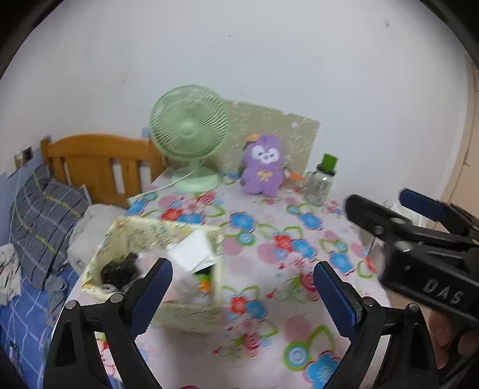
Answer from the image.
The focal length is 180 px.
<question>With the purple plush toy as the goal, is the required motion of the wooden headboard located at 99,162 to the left or to the right in the image?</question>
<answer>right</answer>
<question>To get to the pale fabric storage box located at 187,317 in this view, which way must the purple plush toy slide, left or right?</question>
<answer>left</answer>
<question>Does the purple plush toy have a width smaller than 0.4 m?</question>
<answer>yes</answer>
<question>Is the pale fabric storage box located at 187,317 at a larger or smaller distance from the camera than the green cap located at 329,163? Say farther or closer.</question>
<answer>closer</answer>
<question>Should the pale fabric storage box located at 187,317 go down or up in the frame in order to reach the purple plush toy?</question>
<answer>up</answer>
